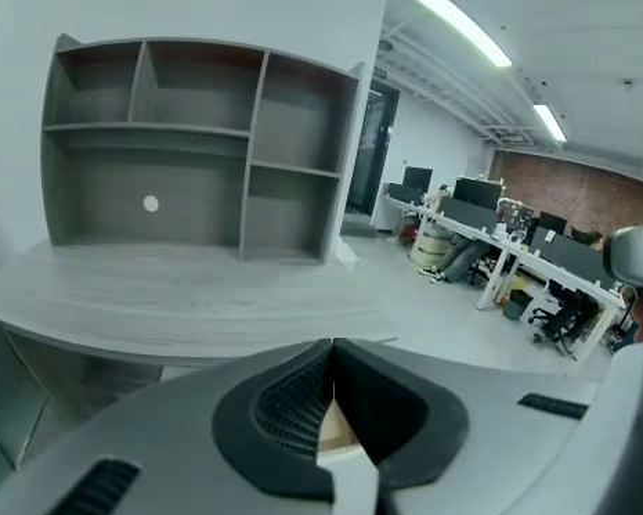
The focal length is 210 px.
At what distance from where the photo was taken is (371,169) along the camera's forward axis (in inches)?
143.63

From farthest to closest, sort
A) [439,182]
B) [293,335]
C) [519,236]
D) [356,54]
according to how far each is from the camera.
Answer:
[439,182], [519,236], [356,54], [293,335]

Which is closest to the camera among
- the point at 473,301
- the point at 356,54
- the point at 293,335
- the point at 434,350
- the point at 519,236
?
the point at 293,335

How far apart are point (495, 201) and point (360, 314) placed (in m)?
2.34

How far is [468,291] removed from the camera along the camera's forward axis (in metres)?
2.34

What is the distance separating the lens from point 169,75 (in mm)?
380

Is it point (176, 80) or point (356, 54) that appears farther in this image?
point (356, 54)

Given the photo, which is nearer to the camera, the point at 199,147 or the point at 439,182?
the point at 199,147

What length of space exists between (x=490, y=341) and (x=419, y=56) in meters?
3.30

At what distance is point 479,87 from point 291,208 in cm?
372.4

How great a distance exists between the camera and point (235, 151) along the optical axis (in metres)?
0.54

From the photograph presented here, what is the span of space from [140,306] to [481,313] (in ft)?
8.73

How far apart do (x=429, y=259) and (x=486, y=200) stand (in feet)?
3.79

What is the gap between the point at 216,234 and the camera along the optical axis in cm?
63.7

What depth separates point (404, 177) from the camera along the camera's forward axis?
321.6cm

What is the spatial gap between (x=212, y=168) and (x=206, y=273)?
12.27 inches

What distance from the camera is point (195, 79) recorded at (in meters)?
0.41

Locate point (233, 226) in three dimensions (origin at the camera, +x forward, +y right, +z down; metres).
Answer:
(0.642, -0.287, -0.098)

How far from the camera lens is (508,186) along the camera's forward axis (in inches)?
142.57

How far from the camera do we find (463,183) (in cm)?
216.6

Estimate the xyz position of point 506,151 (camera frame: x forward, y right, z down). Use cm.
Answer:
(352.2, 434.0, -238.8)

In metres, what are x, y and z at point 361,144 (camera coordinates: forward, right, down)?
(3.759, 0.798, -2.237)

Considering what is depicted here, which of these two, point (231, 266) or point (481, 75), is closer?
point (231, 266)
